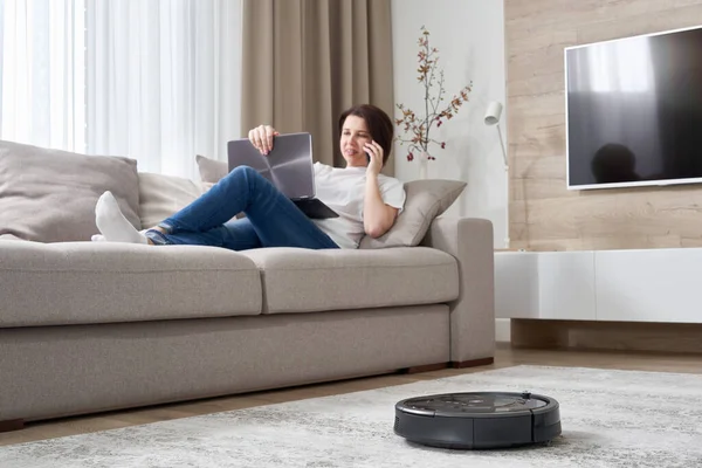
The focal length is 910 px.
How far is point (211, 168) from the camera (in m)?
3.75
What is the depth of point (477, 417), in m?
1.72
